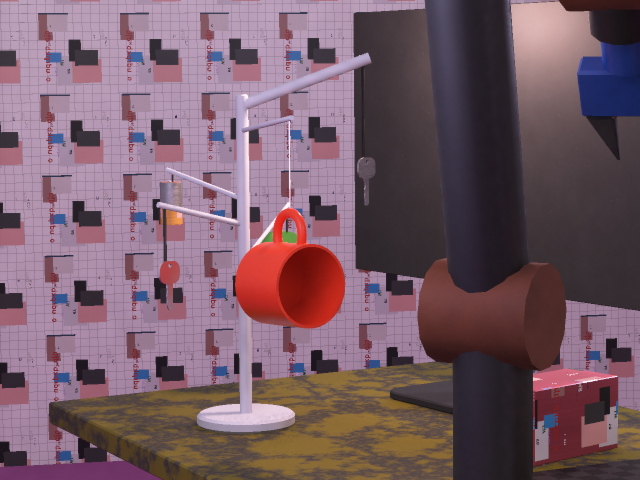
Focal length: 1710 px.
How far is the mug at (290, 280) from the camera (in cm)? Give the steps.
Actual span ≈ 11.0 cm
Opposite edges: (256, 246), (329, 320)
Apparent span = √((329 - 256)² + (320 - 246)²) = 104 px
Distance from the camera = focal length × actual span / apparent span = 1710 × 11.0 / 104 = 180.9 cm
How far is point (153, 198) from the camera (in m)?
5.065
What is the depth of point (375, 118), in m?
2.238
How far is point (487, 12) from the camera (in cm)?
136.1
